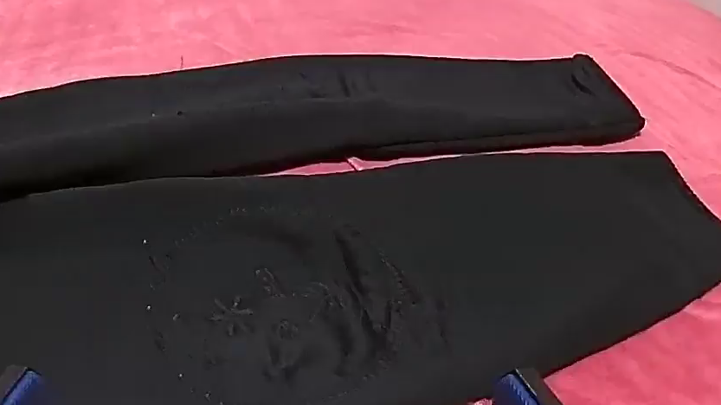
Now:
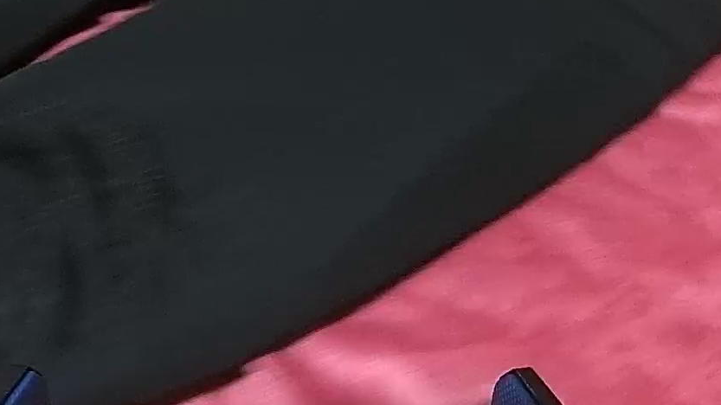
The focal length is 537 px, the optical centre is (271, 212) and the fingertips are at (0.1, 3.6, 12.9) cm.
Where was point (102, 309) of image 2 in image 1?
[369, 367]
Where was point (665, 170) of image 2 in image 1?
[683, 343]
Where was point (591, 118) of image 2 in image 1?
[649, 307]
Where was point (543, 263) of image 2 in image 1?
[618, 381]
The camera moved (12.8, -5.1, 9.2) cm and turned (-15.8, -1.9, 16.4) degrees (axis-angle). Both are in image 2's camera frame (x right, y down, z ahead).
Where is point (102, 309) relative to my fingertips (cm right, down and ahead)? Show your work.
Match in image 1: (369, 367)
Lens distortion: small
Without the rotation = (369, 367) rotated by (15.8, 1.9, -16.4) degrees = (402, 182)
Disparity in x = 402 - 102 = 300 px
Pixels from centre = 402 - 271 = 131 px
Depth = (focal length * move right - pixels from centre * move ahead) / disparity = (537 * 12.8 - 131 * 9.2) / 300 = (6873.6 - 1205.2) / 300 = 5668.4 / 300 = 18.9 cm
Right of the camera ~ -6.2 cm
Down from the camera ~ 3.6 cm
From the fingertips = (right, down, depth) - fingertips = (-6.2, 3.6, 18.9) - (0.1, 3.6, 12.9) = (-6.3, 0.0, 6.0) cm
Between the fingers? no
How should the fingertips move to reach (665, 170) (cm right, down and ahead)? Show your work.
Match in image 1: (683, 343)
Lens distortion: too large to triangulate
Estimated depth ~ 16.3 cm
Right of the camera ~ 15.0 cm
Down from the camera ~ -1.6 cm
From the fingertips = (right, down, depth) - fingertips = (15.0, -1.6, 16.3) - (0.1, 3.6, 12.9) = (14.9, -5.2, 3.4) cm
Between the fingers? no
